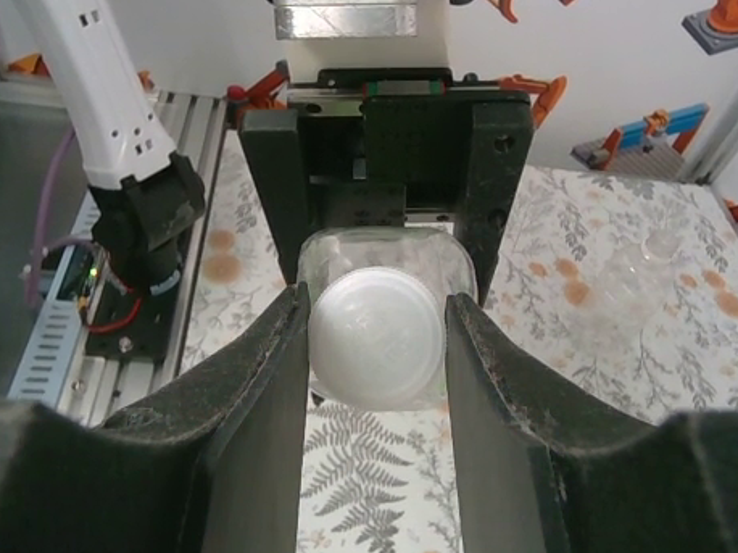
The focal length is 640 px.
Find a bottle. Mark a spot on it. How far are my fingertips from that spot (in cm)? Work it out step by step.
Where the fingertips would meet: pixel (380, 304), depth ≈ 14.9 cm
Bottle: pixel (379, 282), depth ≈ 14.4 cm
Forward = object depth - fingertip depth = 14.4 - 14.9 = -0.5 cm
Right of the fingertips ≈ 0.0 cm
Down from the fingertips ≈ -0.6 cm
Total distance = √(forward² + right² + down²) = √((-0.5)² + 0.0² + (-0.6)²) = 0.8 cm
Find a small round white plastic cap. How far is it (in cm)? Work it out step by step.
Location: (376, 321)
Opposite edges: (377, 268), (377, 410)
Apparent size = 410 - 268 = 142 px
Real size ≈ 3.3 cm
Distance from the camera = focal length × real size / apparent size = 640 × 3.3 / 142 = 14.9 cm
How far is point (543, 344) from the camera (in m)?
0.679
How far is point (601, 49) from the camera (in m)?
0.848
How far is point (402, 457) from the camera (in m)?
0.559
